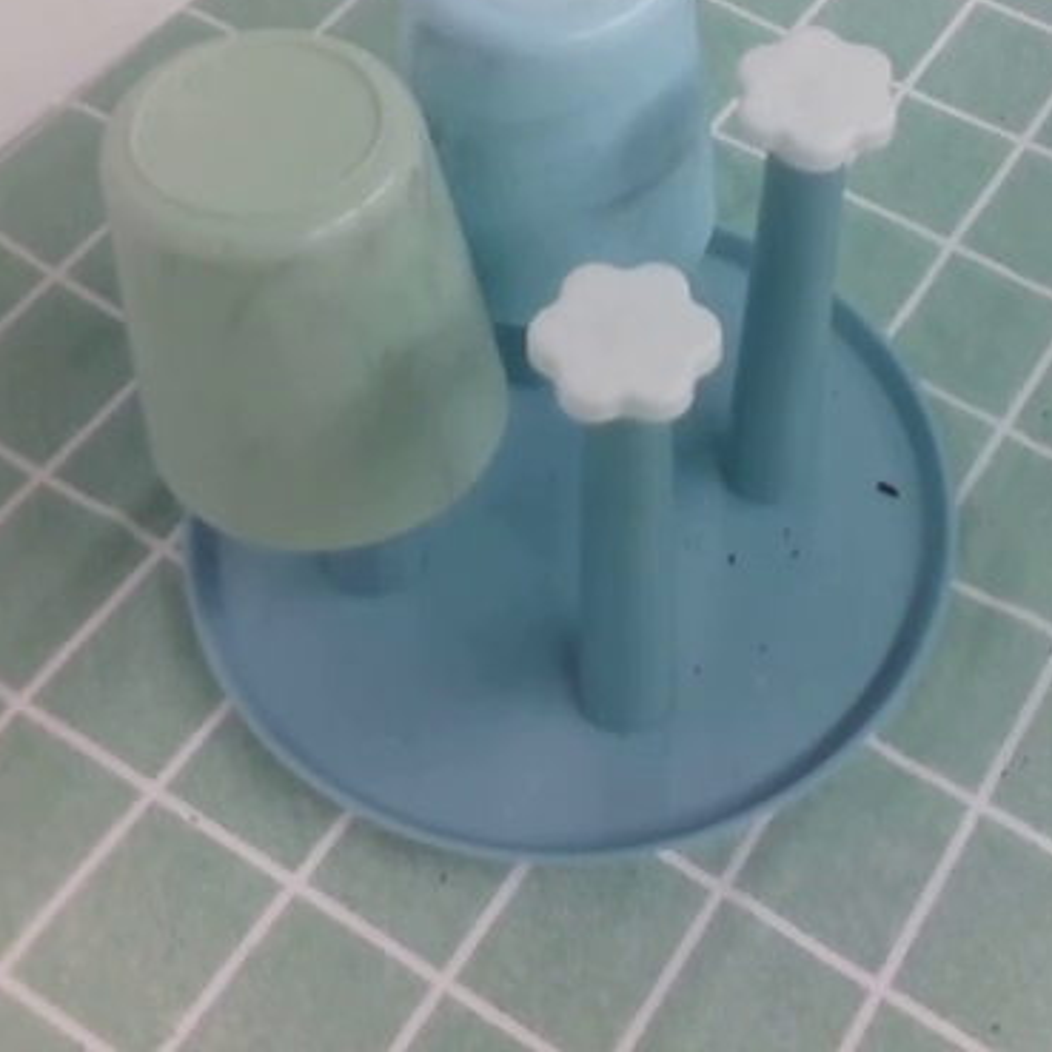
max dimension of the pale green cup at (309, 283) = 10.4 centimeters.
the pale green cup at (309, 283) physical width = 6.4 centimeters.
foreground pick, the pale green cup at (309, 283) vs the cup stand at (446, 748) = The pale green cup.
